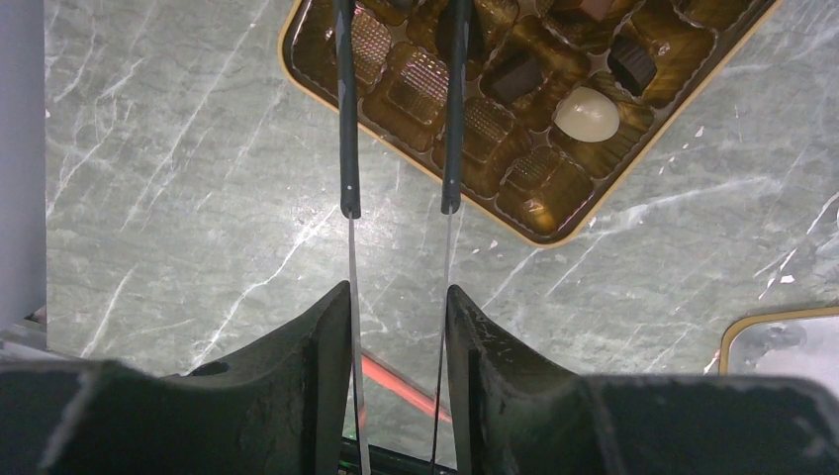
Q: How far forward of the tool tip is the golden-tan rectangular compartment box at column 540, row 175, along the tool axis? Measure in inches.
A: 4.2 inches.
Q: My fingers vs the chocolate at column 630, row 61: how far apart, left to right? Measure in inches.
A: Right by 4.4 inches.
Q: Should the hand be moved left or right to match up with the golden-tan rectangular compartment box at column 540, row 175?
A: Right.
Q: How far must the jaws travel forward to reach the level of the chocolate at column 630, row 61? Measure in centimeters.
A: 12.3 centimeters.
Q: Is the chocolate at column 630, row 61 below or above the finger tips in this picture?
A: Above.
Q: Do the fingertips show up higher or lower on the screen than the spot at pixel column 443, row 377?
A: Higher.
